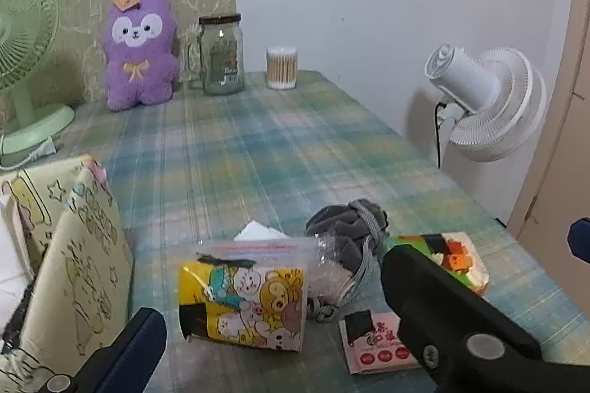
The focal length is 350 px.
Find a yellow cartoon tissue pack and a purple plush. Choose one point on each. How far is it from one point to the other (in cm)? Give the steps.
Yellow cartoon tissue pack: at (243, 293), depth ≈ 18.5 cm
Purple plush: at (137, 39), depth ≈ 48.2 cm
Gap in the image plane ≈ 41.7 cm
Depth gap = 48.2 − 18.5 = 29.7 cm
Total distance = √(gap in the image plane² + depth gap²) = √(41.7² + 29.7²) = 51.2 cm
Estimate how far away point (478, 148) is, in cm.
66.9
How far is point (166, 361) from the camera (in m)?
0.191
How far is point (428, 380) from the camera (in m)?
0.184
